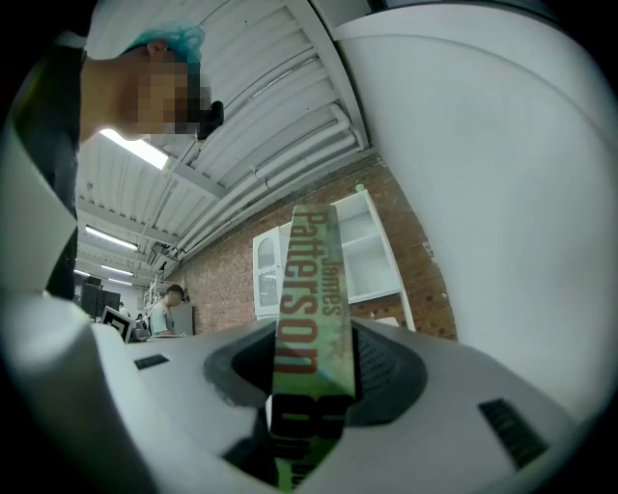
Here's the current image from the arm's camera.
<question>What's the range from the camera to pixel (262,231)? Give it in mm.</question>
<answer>1722 millimetres.</answer>
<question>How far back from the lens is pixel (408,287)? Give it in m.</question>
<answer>0.864 metres.</answer>
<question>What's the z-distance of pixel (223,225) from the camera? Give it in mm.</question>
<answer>1929 millimetres.</answer>
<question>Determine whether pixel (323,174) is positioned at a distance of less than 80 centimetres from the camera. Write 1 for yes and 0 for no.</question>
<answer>0</answer>
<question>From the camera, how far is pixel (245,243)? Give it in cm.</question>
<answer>180.9 centimetres.</answer>
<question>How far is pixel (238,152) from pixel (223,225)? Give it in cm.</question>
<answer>102.9 centimetres.</answer>
